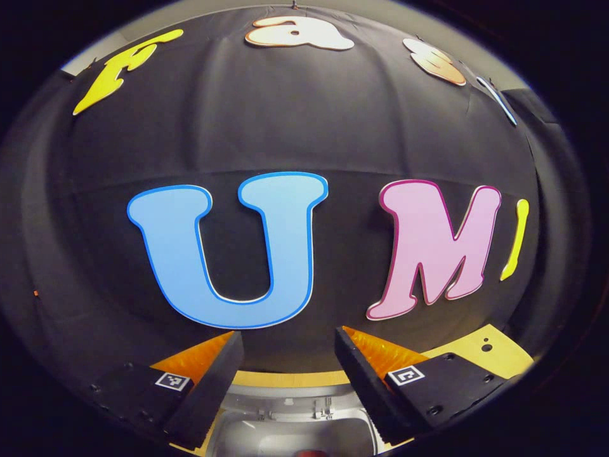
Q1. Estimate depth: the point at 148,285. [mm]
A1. 300

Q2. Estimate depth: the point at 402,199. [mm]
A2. 309

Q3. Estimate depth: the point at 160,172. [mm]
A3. 257

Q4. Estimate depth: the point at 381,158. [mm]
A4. 300

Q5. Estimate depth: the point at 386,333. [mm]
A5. 391

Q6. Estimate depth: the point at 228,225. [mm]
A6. 291

